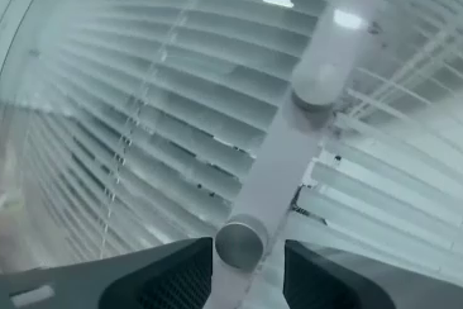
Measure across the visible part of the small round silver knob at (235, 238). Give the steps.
Real span ~ 2.9 cm
Endpoints: (219, 230), (263, 253)
Apparent span = sqrt((263 - 219)**2 + (253 - 230)**2) = 50 px
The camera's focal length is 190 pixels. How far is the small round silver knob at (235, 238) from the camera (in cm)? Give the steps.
Distance = focal length * real span / apparent span = 190 * 2.9 / 50 = 11.0 cm
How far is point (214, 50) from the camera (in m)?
0.169
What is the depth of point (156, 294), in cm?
5.1
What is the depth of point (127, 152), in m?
0.189
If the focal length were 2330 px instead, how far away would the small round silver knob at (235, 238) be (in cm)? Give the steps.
Distance = focal length * real span / apparent span = 2330 * 2.9 / 50 = 135.1 cm
